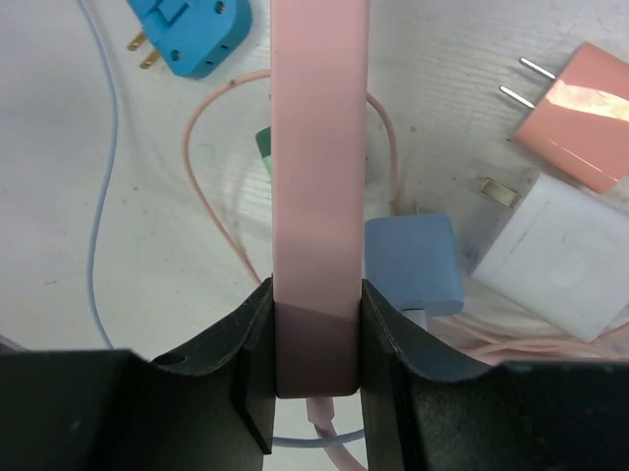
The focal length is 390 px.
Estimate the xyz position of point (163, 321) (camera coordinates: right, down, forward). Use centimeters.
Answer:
(-11.6, 5.8, 28.1)

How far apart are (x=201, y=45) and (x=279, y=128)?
12.6cm

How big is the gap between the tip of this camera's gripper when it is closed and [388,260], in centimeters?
3.6

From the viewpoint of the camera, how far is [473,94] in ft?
0.580

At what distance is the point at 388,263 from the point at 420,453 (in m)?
0.106

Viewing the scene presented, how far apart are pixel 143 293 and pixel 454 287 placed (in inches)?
8.75

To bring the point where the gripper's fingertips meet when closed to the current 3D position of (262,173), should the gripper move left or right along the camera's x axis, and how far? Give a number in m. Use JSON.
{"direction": "left", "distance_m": 0.033}

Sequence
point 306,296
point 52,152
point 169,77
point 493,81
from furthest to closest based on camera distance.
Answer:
point 52,152 > point 169,77 > point 493,81 > point 306,296

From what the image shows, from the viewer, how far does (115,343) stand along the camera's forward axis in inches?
12.05

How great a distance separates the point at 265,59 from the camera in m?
0.205

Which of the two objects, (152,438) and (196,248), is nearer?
(152,438)

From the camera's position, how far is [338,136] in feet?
0.351

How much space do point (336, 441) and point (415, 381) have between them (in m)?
0.096

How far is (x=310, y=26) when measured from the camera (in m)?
0.102

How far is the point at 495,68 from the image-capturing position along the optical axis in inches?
6.73

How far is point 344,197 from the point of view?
11.0 cm

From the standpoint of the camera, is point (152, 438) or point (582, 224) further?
point (582, 224)

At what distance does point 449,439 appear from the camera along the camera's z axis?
51 millimetres

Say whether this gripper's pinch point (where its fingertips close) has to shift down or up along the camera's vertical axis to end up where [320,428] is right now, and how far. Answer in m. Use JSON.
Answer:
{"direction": "down", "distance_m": 0.050}

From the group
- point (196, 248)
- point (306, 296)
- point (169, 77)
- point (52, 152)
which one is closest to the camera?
point (306, 296)

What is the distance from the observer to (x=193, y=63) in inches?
7.97

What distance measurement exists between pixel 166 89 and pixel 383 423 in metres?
0.222

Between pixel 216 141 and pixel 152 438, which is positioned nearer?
pixel 152 438

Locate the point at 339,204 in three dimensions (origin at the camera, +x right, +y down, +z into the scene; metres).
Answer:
(0.005, -0.011, 0.111)

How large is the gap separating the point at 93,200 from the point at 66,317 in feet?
0.375

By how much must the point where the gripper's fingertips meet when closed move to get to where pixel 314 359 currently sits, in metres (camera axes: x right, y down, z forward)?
(-0.001, 0.019, -0.029)

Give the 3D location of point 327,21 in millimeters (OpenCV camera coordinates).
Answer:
(1, -59, 102)
